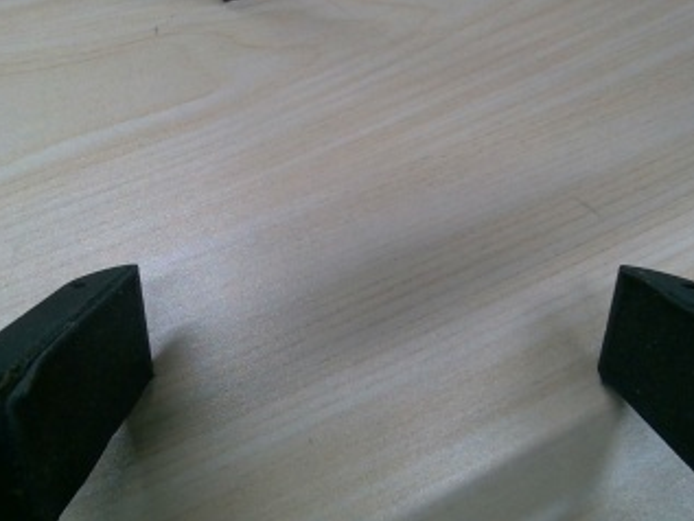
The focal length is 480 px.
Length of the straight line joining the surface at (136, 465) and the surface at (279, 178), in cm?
I get 7.1 cm.

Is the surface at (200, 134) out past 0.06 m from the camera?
Yep.

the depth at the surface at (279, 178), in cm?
Somewhere near 12.0 cm.

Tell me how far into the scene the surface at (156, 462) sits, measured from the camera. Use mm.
The camera is 91 mm from the surface at (156, 462).

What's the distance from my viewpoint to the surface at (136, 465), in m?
About 0.091 m.

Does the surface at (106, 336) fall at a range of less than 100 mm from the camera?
Yep.

